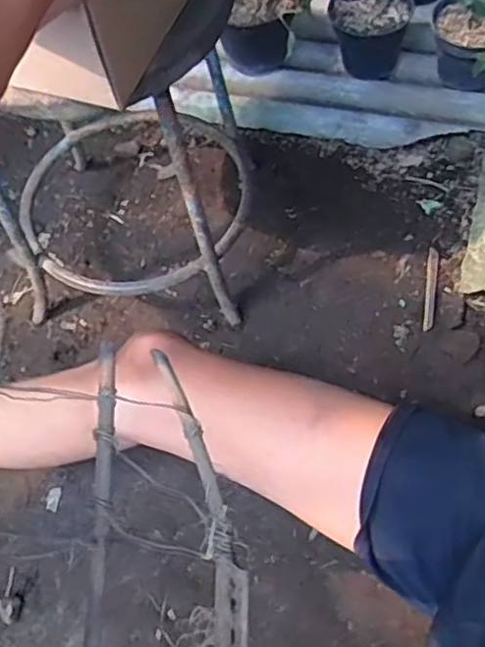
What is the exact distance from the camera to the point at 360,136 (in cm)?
98.8

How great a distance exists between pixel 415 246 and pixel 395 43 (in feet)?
1.30

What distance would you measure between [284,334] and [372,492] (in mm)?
322

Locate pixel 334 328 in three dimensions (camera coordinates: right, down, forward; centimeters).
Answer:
(12.0, 0.6, 87.0)

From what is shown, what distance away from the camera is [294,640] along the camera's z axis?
2.257 ft

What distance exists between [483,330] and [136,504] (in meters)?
0.47

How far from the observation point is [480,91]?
99.5cm

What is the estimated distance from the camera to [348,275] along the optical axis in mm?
905

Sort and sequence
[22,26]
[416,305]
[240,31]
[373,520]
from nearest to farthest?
[22,26]
[373,520]
[416,305]
[240,31]

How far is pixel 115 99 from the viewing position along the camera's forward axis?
1.686 feet

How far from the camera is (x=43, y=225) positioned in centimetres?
99.3

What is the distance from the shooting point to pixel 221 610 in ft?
0.97

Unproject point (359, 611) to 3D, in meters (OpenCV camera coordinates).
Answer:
(0.121, 0.293, 0.694)

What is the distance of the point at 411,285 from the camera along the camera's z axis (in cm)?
87.8

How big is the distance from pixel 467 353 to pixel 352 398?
26.6cm

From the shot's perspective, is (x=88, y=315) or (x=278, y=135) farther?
(x=278, y=135)

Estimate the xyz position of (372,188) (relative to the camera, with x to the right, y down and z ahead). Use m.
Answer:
(0.191, -0.197, 0.965)

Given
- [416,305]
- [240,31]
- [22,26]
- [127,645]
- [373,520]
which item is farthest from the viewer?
[240,31]

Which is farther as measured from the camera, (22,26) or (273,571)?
(273,571)

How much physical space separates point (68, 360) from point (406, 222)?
496 millimetres

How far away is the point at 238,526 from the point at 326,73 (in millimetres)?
710

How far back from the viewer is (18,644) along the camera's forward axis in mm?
734

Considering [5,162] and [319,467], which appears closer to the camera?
[319,467]
